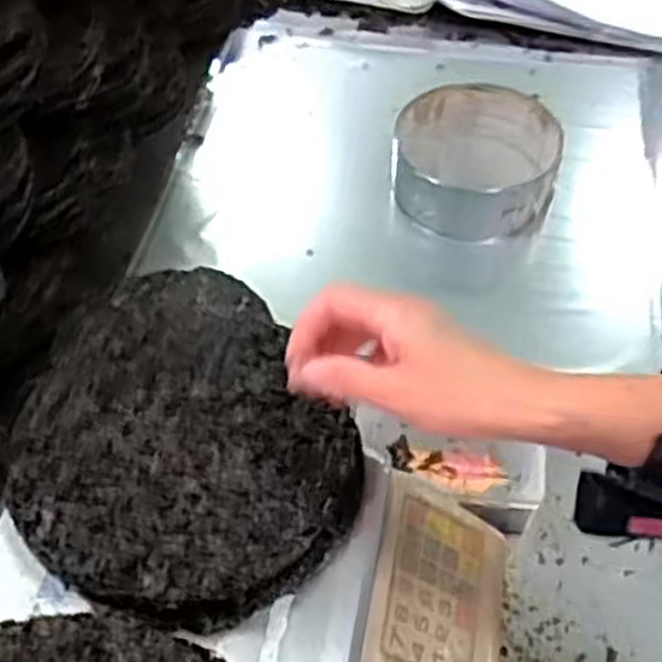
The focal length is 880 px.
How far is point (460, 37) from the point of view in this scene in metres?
1.367

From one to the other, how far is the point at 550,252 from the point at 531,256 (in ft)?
0.102

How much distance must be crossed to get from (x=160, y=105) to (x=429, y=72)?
15.99 inches

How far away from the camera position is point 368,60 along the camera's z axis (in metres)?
1.353

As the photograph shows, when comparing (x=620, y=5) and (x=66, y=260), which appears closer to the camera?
(x=66, y=260)

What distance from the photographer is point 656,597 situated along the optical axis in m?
0.786

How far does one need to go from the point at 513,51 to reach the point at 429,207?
426mm

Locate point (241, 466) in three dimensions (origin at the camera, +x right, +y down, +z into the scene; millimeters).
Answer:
(-54, 82, 532)

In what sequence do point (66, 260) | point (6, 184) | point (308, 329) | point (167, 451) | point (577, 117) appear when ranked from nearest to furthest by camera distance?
point (308, 329) → point (167, 451) → point (6, 184) → point (66, 260) → point (577, 117)

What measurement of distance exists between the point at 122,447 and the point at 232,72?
99.3 centimetres

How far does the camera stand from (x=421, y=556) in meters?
0.575

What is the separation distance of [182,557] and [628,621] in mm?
469

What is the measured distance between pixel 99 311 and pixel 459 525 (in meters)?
0.419

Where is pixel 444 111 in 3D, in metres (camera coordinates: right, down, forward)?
(0.152, -0.294, 1.163)

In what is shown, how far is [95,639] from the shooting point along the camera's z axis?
440 millimetres

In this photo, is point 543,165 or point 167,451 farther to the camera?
point 543,165

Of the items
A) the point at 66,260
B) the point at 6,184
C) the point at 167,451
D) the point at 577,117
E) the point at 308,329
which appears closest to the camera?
the point at 308,329

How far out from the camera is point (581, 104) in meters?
1.292

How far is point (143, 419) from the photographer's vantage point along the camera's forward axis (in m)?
0.551

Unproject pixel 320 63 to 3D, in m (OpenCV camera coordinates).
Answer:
(-0.016, -0.419, 1.363)

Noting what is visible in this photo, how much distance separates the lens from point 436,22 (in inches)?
54.70

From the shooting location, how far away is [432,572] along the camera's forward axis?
57.6 centimetres

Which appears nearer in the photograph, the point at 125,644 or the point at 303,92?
the point at 125,644
